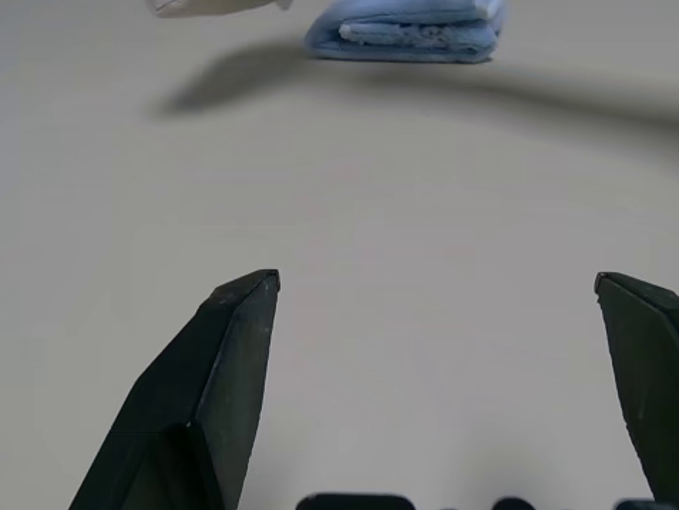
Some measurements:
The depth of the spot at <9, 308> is two hundred seventy-nine millimetres.
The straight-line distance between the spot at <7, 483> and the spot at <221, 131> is two hundred sixty-two millimetres.
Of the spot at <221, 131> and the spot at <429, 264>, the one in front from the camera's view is the spot at <429, 264>.
